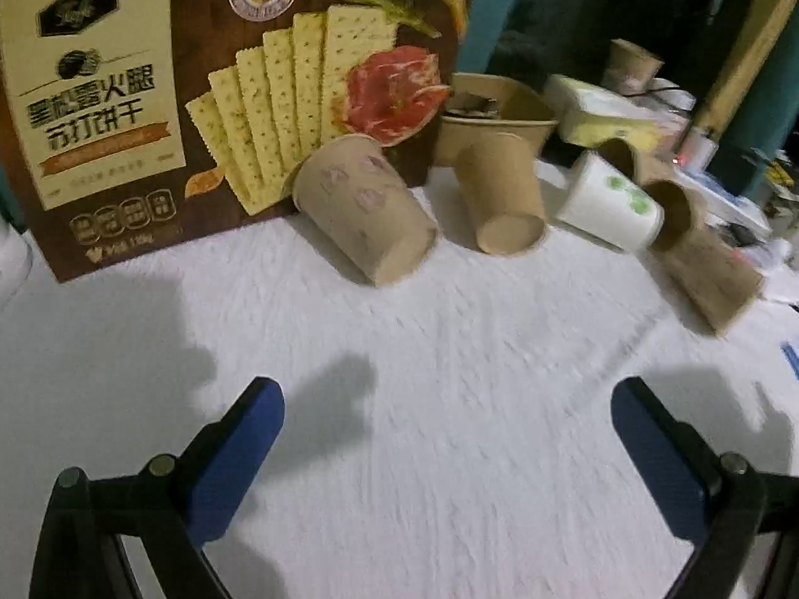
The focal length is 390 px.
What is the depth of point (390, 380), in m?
0.217
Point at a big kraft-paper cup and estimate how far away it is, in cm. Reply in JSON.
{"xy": [346, 188], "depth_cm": 23.5}
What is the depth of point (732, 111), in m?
0.756
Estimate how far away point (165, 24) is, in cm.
13.3
